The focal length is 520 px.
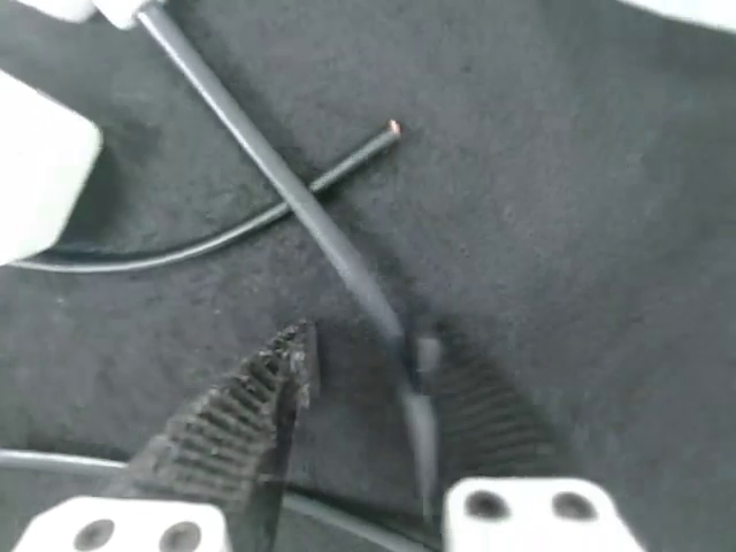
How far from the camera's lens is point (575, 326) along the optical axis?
12.4 centimetres

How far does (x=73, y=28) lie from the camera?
0.101 m

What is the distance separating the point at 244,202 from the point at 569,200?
7.1 centimetres

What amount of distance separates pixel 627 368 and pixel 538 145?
2.35 inches

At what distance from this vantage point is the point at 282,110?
108mm

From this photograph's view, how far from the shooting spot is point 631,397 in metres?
0.130

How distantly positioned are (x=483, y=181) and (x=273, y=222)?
0.153 ft

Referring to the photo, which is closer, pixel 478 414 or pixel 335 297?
pixel 478 414

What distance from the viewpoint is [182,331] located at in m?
0.120

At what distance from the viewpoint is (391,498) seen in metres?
0.135

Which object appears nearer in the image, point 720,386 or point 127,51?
point 127,51

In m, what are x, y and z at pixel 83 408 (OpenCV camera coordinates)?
(-0.065, 0.033, 0.124)

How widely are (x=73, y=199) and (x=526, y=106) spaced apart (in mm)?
96

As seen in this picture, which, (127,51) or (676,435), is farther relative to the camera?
(676,435)

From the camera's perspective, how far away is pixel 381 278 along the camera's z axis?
119 mm

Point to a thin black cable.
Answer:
(354, 159)

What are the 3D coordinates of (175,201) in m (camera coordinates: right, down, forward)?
(-0.040, -0.014, 0.112)

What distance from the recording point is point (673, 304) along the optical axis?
0.124 metres
